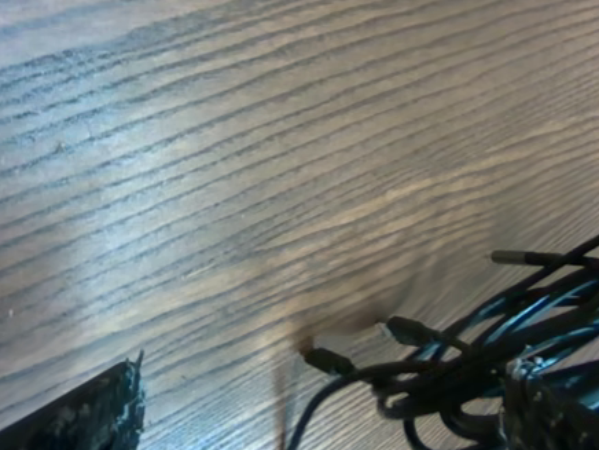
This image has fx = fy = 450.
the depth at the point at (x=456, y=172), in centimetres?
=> 27.7cm.
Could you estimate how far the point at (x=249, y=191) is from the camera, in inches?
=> 8.2in.
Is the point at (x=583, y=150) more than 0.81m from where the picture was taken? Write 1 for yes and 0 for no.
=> 0
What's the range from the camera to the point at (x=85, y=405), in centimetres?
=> 7.6cm.
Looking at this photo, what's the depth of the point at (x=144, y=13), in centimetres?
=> 18.4cm.
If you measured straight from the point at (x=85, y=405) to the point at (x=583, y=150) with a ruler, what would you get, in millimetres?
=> 402mm.
